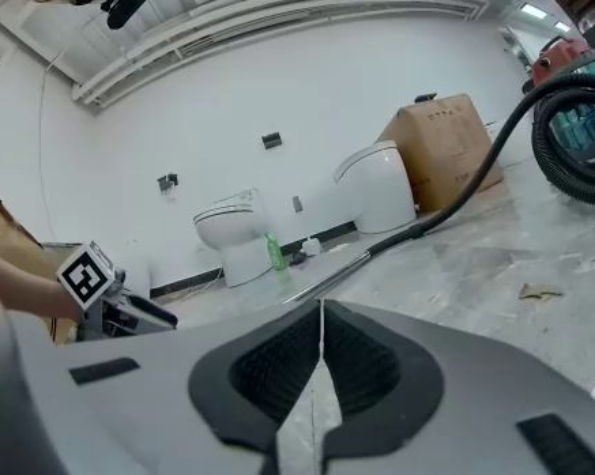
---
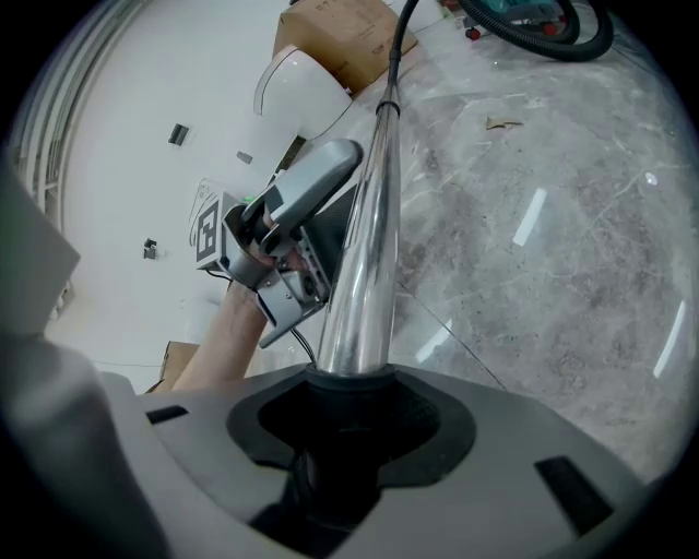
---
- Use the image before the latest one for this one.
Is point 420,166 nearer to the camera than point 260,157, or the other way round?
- Going with point 420,166.
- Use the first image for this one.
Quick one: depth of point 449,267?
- Estimated at 1.2 feet.
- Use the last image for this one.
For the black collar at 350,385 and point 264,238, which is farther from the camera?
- That would be point 264,238.
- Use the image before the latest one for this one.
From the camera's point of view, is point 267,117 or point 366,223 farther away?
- Point 267,117 is more distant.
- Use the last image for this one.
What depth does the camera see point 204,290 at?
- Depth: 5.2 feet.
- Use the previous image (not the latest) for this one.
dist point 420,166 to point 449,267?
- I'd say 3.0 feet.
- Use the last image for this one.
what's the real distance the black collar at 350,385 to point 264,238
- Best guess: 0.4 feet.
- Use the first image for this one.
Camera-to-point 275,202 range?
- Its depth is about 6.1 feet.
